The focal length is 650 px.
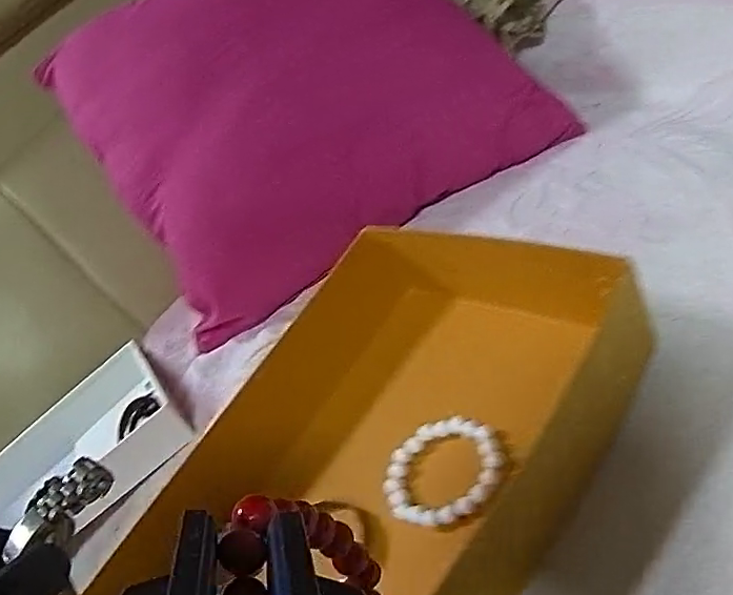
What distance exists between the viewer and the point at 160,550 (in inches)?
14.25

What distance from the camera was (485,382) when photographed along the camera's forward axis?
36.1 cm

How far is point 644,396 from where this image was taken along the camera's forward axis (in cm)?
31.1

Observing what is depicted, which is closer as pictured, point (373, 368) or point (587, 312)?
point (587, 312)

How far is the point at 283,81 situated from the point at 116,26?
19.2 centimetres

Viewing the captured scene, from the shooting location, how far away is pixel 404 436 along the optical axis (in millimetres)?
365

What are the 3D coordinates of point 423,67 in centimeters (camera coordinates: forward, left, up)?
(52.5, -5.4, 19.4)

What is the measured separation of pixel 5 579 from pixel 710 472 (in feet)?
0.960

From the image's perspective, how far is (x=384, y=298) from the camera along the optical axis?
17.58 inches

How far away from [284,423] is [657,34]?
0.486 m

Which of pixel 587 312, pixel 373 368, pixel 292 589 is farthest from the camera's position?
pixel 373 368

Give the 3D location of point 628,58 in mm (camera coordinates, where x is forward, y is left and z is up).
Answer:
(563, -261, 231)

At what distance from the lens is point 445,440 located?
34.5cm

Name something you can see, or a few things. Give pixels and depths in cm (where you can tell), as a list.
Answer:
- red bead bracelet (347,558)
- orange box (612,376): 28.5 cm

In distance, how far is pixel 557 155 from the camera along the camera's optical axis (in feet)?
1.721

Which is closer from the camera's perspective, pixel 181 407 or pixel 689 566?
pixel 689 566

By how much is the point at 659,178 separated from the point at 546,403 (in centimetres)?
21.1

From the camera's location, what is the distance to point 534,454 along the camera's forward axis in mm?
250
